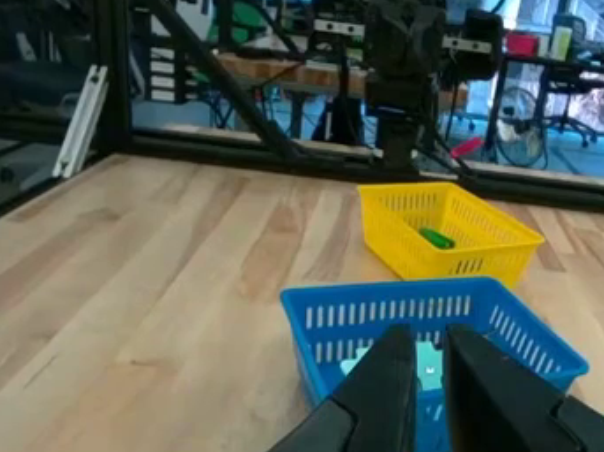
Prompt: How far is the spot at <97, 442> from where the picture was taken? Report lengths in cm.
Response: 30.6 cm

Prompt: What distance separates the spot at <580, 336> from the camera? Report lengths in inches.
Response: 16.6 in

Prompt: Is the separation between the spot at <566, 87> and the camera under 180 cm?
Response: nope

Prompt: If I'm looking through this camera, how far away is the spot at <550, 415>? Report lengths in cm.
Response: 6.6 cm

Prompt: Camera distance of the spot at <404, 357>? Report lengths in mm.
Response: 88 mm

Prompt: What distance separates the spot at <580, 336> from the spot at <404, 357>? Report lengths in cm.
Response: 39.6 cm

